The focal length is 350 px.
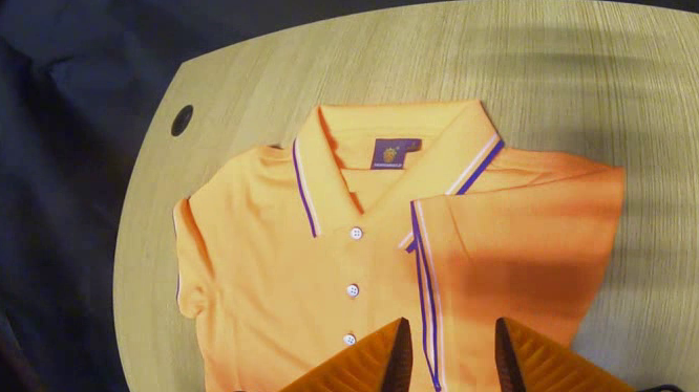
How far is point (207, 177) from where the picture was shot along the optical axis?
1.237ft

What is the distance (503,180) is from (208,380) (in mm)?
376

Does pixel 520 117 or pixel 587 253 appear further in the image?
pixel 520 117

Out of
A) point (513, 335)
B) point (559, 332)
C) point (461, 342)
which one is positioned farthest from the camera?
point (461, 342)

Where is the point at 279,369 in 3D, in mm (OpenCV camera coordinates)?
(-72, 169, 256)

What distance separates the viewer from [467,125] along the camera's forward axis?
0.224 meters

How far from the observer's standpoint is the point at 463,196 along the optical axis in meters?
0.215

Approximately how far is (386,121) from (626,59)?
0.694 ft

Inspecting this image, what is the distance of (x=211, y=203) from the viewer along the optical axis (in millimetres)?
355

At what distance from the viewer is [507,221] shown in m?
0.196

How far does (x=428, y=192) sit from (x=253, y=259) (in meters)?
0.175

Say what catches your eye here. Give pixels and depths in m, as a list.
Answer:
- orange polo shirt (275,258): 0.284 m
- sleeve (506,226): 0.196 m

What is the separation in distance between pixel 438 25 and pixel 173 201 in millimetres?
391

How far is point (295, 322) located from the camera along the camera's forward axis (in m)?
0.262

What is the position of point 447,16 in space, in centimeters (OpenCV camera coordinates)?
(8.5, -20.3, 28.0)

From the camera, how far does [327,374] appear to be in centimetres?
10.4

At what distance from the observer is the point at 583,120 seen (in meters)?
0.191
